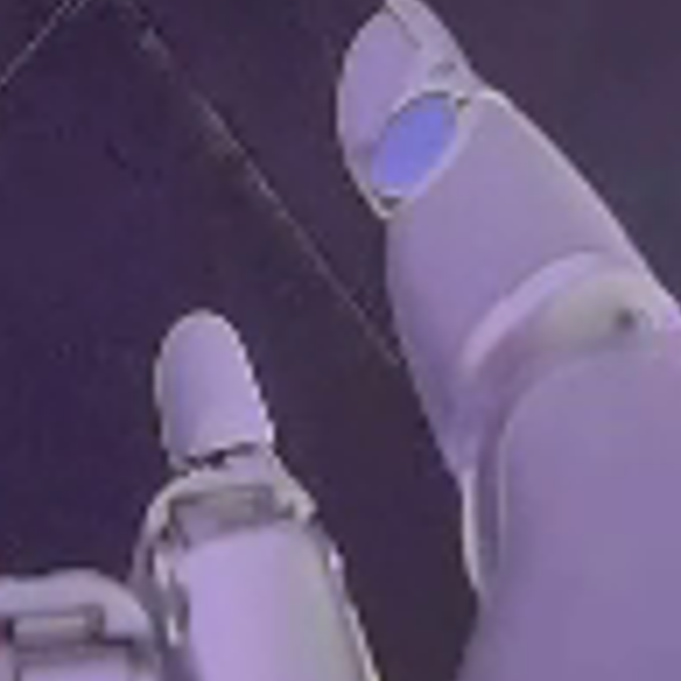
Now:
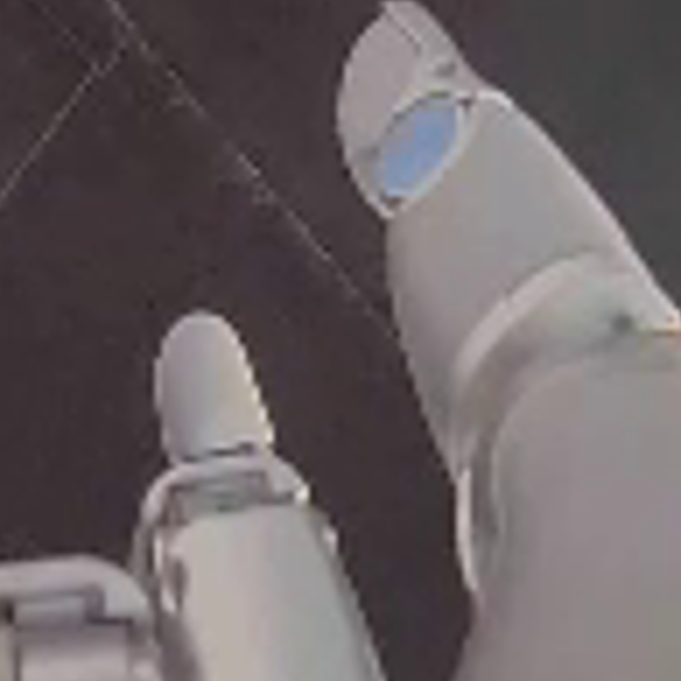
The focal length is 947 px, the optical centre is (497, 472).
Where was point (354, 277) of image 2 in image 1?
[318, 241]
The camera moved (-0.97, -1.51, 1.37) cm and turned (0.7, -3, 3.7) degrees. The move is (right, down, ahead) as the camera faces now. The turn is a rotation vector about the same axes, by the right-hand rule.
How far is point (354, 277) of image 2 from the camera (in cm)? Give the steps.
In image 1: (318, 241)
Lens distortion: too large to triangulate
Estimated depth ~ 99.0 cm
